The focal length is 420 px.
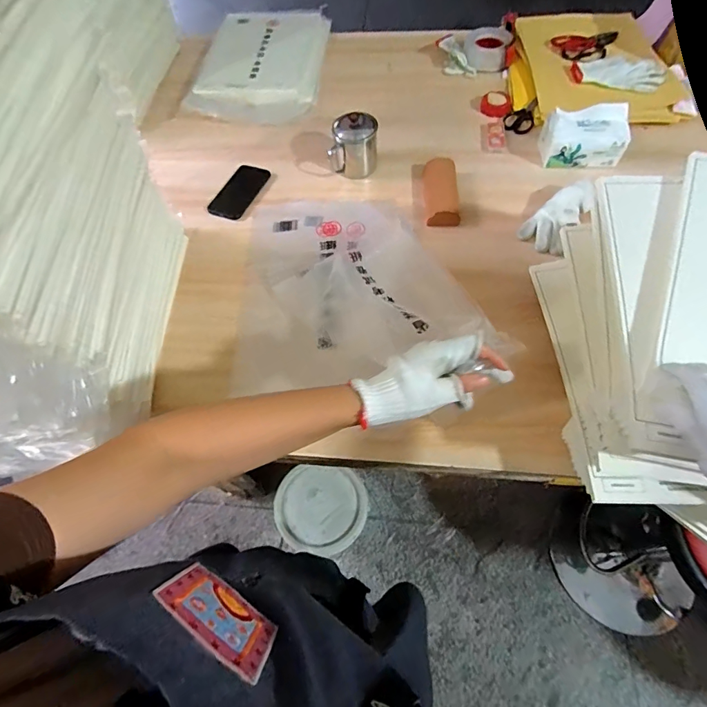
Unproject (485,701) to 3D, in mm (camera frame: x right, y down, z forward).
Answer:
(348, 917, 1095)

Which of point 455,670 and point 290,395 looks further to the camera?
point 455,670

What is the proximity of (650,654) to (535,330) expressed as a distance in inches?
41.31

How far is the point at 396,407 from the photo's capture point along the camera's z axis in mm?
400

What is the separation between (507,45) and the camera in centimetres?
100.2

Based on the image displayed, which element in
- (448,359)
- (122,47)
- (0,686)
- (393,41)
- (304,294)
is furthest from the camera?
(393,41)

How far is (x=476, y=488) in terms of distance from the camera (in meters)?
1.311

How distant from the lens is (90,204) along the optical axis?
0.494 m

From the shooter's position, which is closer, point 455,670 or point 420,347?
point 420,347

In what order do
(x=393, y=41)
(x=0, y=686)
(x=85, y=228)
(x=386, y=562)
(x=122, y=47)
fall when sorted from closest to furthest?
(x=0, y=686) → (x=85, y=228) → (x=122, y=47) → (x=393, y=41) → (x=386, y=562)

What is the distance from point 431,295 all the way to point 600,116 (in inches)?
20.18

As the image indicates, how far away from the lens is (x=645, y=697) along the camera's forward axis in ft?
3.463

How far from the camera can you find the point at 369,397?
1.325 ft

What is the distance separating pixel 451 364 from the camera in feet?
1.330

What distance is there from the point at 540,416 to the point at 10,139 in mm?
676

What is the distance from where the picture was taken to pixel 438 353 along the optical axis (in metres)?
0.396

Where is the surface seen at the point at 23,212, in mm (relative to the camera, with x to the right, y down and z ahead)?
(-296, -126, 372)

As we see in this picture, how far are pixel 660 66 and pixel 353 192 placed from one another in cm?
74.1

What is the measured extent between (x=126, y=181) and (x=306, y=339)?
0.350 m

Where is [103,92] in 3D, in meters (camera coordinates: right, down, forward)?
(-0.312, -0.325, 0.520)

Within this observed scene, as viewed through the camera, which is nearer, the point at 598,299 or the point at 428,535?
the point at 598,299

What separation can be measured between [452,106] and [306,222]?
46.2 cm

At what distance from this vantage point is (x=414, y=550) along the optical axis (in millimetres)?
1275
